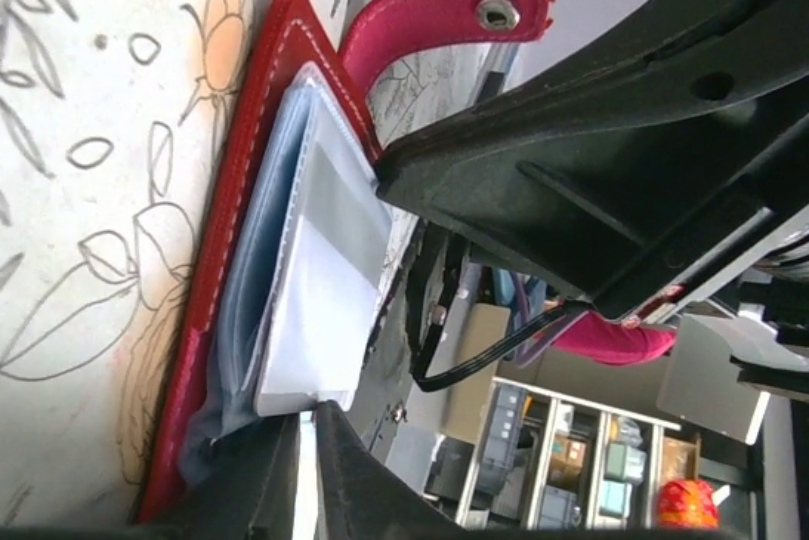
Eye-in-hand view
<question>Lateral offset, tool tip to the thin grey leaf near (2,275) (inches)? Just the number. Count left as positive.</question>
<answer>+1.2</answer>
<question>What is the distance between the camera and the thin grey leaf near (2,275) (inches)? Just the number.</question>
<answer>2.6</answer>
